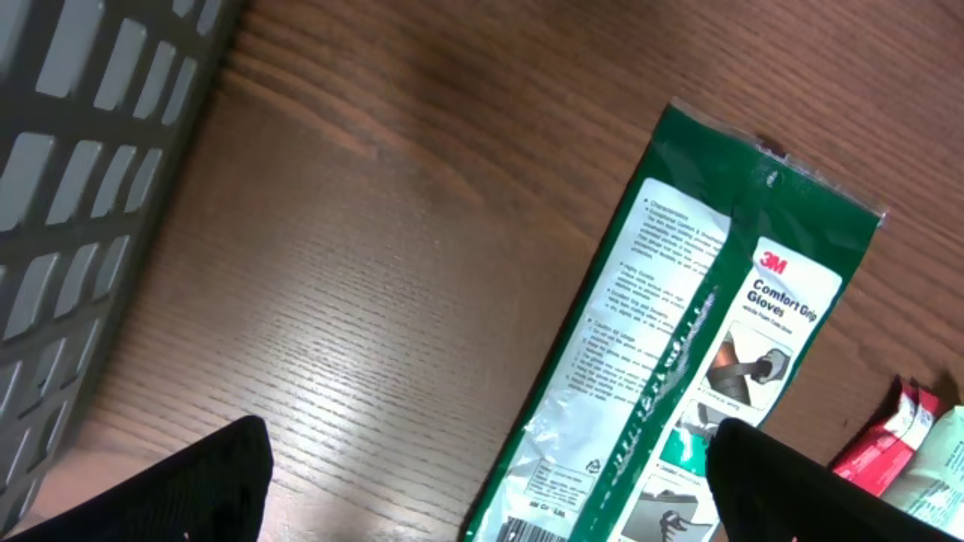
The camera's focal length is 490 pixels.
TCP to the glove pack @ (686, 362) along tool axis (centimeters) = 14.1
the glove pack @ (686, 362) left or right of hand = right
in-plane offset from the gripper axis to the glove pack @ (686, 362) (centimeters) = 10.6 right, 8.5 down
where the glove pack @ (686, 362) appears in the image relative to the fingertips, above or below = above
